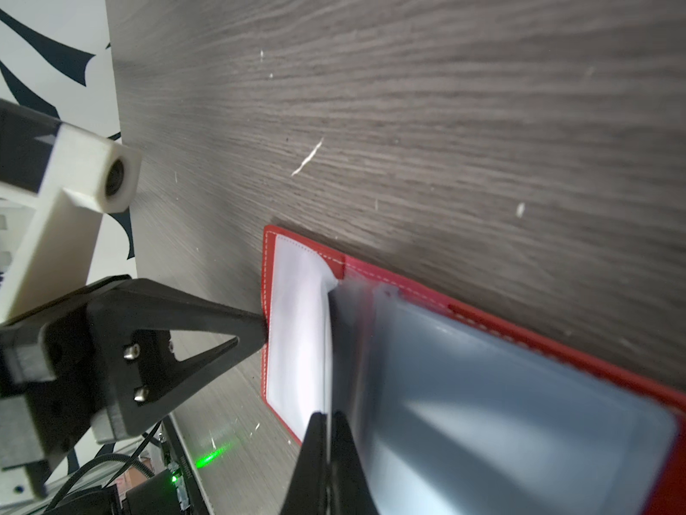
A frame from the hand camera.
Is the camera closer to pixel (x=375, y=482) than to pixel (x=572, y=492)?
Nope.

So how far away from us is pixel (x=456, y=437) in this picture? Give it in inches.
3.4 inches.

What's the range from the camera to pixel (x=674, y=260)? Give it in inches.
2.1 inches.

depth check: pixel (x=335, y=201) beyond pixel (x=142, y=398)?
Nope.

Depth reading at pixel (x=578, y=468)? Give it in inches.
2.6 inches.

